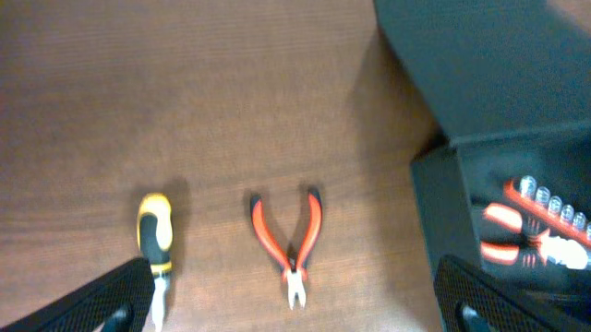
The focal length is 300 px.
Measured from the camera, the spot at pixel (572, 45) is 12 inches away.
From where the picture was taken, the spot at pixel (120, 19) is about 13 inches away.
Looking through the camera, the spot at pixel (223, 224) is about 11 inches away.
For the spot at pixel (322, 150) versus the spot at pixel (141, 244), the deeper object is the spot at pixel (322, 150).
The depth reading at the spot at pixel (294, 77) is 13 inches.
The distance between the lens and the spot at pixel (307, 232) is 12 inches.
